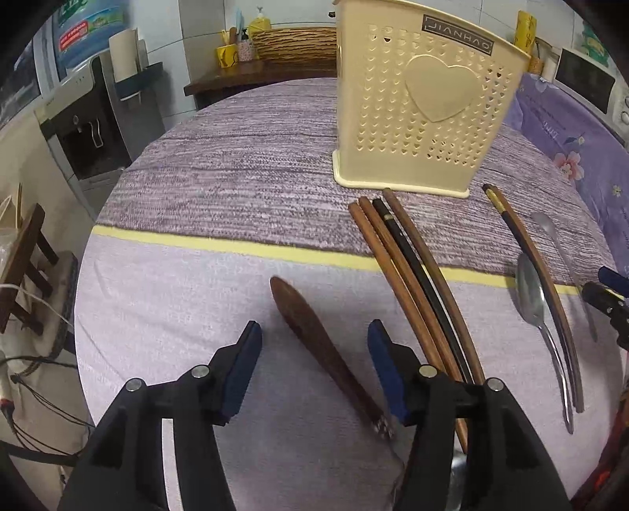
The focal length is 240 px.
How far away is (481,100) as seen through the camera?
0.364ft

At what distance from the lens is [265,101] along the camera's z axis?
32.8 cm

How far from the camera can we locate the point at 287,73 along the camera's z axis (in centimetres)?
54.1

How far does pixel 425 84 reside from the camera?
11.2 centimetres

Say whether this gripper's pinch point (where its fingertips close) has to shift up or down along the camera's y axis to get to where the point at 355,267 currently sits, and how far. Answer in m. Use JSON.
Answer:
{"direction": "up", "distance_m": 0.032}

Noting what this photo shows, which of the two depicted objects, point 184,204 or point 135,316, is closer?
point 135,316

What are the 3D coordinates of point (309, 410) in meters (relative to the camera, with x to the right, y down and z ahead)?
(-0.003, 0.072, 0.104)

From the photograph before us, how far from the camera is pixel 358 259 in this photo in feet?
0.504

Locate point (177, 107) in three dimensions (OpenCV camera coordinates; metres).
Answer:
(-0.515, -0.585, 0.648)

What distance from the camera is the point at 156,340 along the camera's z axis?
4.71 inches

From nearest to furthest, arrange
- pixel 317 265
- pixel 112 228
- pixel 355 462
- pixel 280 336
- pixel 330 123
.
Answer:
pixel 355 462
pixel 280 336
pixel 317 265
pixel 112 228
pixel 330 123

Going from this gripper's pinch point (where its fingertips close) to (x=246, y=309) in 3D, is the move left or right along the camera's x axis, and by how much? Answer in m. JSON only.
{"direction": "left", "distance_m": 0.039}

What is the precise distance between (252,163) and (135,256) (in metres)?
0.139

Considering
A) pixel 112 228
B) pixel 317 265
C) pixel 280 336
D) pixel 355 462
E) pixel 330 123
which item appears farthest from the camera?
pixel 330 123

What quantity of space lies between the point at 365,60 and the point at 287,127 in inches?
6.86

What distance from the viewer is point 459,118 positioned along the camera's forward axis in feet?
0.423

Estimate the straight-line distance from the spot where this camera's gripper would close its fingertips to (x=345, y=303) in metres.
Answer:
0.022

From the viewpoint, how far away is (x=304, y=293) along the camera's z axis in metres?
0.140

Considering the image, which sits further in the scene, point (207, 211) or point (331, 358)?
point (207, 211)

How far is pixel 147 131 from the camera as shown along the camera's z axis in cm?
61.1

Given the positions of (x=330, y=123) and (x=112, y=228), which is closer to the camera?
(x=112, y=228)

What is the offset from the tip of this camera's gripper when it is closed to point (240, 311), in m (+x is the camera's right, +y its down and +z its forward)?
(-0.043, -0.007, 0.003)

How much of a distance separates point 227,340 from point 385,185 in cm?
16.7

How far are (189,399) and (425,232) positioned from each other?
177mm

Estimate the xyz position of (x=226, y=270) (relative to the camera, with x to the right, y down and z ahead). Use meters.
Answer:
(-0.057, 0.004, 0.149)

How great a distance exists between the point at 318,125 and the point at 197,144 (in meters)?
0.154

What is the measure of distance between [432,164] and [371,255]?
9.7cm
